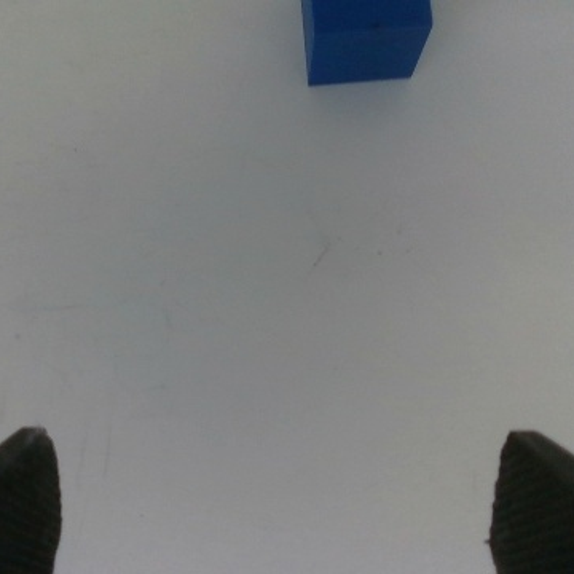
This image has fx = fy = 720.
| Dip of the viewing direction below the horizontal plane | 82° |
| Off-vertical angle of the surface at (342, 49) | 2° |
